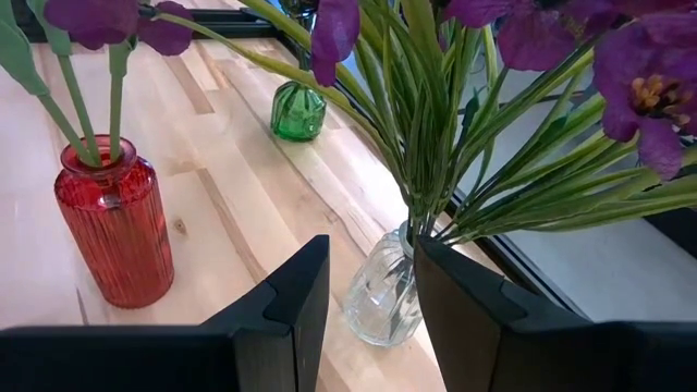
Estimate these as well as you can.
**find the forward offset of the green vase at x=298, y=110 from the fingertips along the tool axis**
~33.8 centimetres.

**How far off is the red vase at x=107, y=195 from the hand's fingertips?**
~17.4 centimetres.

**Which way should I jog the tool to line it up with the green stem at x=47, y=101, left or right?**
Left.

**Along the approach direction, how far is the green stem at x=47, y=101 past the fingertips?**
~6.6 centimetres.

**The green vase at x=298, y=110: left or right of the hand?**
Left.

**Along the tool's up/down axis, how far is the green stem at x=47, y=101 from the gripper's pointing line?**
3.9 centimetres up.

